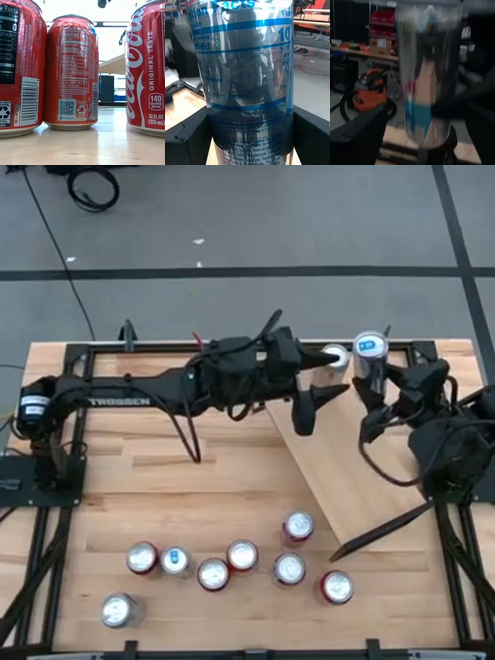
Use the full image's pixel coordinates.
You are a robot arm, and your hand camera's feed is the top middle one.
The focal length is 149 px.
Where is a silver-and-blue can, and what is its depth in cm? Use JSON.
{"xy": [245, 78], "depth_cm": 6.7}
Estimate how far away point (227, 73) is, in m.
0.068
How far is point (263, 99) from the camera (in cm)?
7.0
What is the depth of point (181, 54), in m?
0.164
